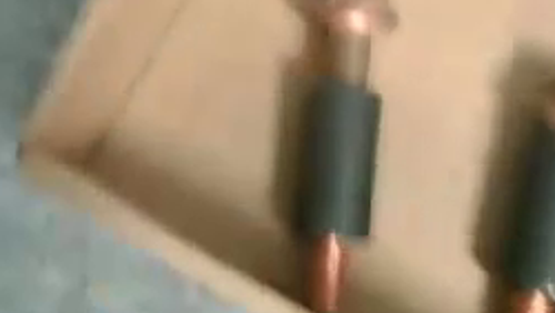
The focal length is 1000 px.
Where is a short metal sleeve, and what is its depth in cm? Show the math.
Pixel: (342, 114)
Opposite edges: (333, 234), (345, 83)
Apparent size = sqrt((345 - 333)**2 + (234 - 83)**2) = 151 px
Physical size ~ 3.4 cm
Distance = focal length * physical size / apparent size = 1000 * 3.4 / 151 = 22.5 cm
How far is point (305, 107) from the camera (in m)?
0.239
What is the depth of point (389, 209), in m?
0.237
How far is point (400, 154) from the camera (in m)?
0.237
